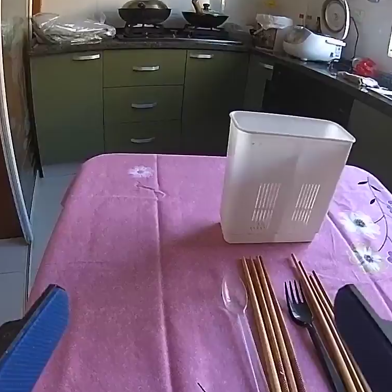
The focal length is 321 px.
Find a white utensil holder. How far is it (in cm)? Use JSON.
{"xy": [282, 182], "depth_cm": 36.0}
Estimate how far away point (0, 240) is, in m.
1.320
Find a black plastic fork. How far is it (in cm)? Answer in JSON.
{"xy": [313, 336], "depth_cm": 29.7}
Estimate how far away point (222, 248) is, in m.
0.404
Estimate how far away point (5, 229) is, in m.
1.283
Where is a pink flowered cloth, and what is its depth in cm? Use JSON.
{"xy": [141, 275], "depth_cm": 35.4}
